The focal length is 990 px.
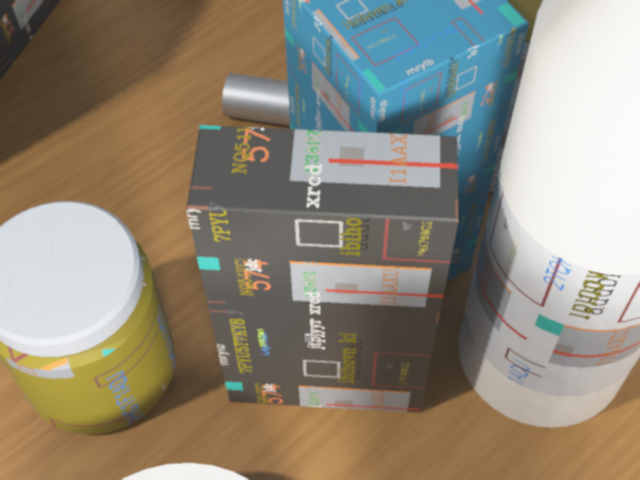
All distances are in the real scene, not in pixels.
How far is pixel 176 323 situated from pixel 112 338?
10.2cm

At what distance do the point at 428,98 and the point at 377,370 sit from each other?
14.0 centimetres

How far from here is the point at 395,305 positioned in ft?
1.342

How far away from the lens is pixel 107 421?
48.5 cm

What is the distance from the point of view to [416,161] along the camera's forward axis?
1.201 ft

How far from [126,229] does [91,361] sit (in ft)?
0.200

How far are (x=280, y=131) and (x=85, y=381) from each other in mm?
155

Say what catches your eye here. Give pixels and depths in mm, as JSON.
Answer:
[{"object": "box", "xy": [324, 261], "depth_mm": 382}]

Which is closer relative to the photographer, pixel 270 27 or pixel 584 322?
pixel 584 322

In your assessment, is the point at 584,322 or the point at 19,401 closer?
the point at 584,322

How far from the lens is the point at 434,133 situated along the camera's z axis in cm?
41.3

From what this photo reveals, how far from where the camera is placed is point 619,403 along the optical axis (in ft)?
1.665

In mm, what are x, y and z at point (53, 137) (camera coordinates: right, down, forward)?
(-163, -63, 603)

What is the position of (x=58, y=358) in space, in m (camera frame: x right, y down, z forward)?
(-0.114, 0.051, 0.429)

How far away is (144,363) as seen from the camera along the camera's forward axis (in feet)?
1.528

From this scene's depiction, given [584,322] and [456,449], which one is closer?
[584,322]

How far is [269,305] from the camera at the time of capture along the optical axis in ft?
1.365

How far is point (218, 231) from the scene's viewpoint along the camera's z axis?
14.51 inches
